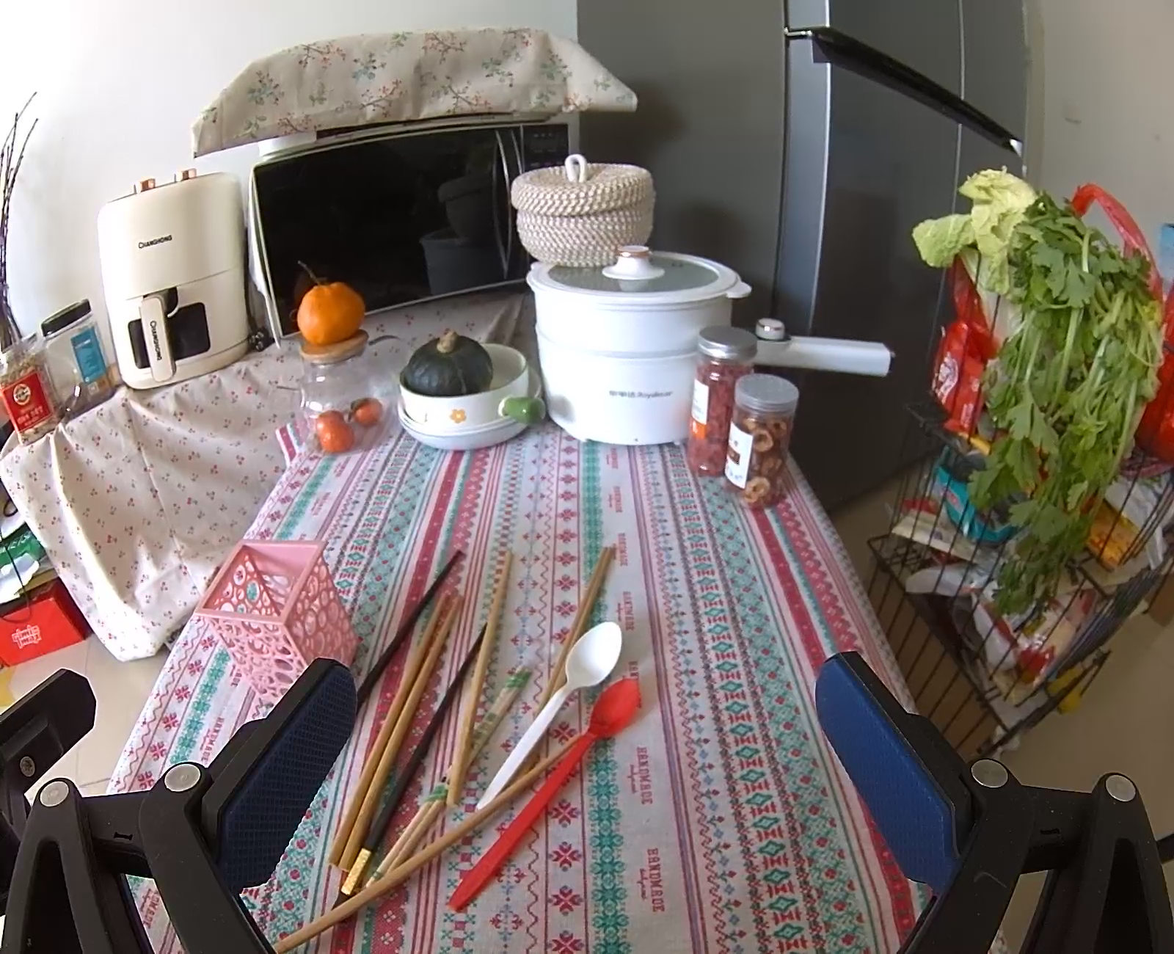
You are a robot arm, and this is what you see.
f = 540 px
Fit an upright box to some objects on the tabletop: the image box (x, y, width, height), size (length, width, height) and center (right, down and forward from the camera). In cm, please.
white plastic spoon: [477, 621, 145, 189]; [15.4, 3.2, 1.6]; [-2.6, 15.1, 33.4] cm

